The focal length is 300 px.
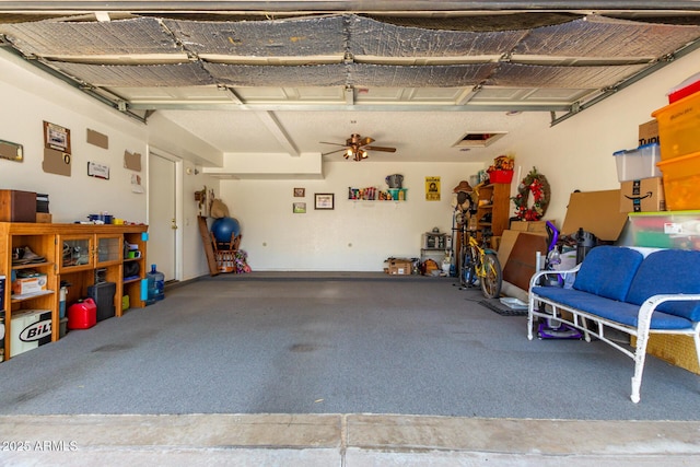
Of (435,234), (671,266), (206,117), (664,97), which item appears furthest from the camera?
(435,234)

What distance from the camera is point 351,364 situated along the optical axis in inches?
93.4

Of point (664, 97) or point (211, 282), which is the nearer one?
point (664, 97)

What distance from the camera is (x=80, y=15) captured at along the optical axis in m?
2.00

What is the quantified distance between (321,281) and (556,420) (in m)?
4.99

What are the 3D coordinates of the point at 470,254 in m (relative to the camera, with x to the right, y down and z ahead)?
(2.20, 0.38, 5.47)

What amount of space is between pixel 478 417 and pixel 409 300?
294cm

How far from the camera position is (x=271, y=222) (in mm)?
7582

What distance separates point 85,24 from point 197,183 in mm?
4590

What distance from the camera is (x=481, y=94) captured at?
3.54m

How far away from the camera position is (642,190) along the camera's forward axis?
266 centimetres

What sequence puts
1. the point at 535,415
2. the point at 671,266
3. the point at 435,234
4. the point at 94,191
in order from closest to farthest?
the point at 535,415
the point at 671,266
the point at 94,191
the point at 435,234

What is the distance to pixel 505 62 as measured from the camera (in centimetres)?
257

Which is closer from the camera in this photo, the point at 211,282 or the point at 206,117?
the point at 206,117

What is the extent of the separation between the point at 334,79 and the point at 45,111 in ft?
9.94

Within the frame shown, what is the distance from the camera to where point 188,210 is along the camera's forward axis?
5.96m

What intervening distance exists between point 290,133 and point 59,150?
301cm

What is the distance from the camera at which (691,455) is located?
143 centimetres

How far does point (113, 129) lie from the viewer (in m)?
4.03

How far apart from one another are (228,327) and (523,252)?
4.19 m

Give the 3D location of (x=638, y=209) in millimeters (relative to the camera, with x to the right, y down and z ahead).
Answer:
(2601, -217, 2719)

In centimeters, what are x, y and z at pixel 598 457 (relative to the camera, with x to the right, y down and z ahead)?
(116, 105, 141)

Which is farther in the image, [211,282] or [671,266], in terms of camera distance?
[211,282]
